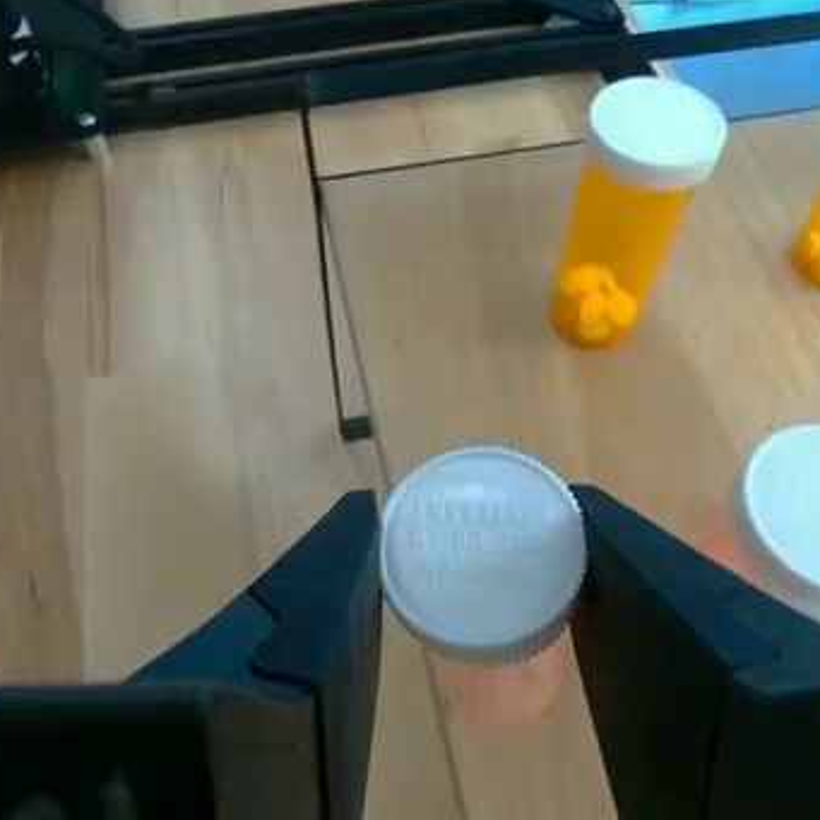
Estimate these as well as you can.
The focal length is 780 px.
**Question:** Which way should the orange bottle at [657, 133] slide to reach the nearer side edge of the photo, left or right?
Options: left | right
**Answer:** right

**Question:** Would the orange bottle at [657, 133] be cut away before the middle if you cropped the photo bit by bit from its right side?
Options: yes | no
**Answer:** yes

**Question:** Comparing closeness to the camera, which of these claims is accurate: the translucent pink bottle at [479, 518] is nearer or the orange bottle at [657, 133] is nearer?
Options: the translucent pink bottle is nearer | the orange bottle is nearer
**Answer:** the translucent pink bottle is nearer

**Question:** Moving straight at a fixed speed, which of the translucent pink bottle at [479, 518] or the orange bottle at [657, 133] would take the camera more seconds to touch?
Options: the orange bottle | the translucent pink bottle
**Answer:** the orange bottle

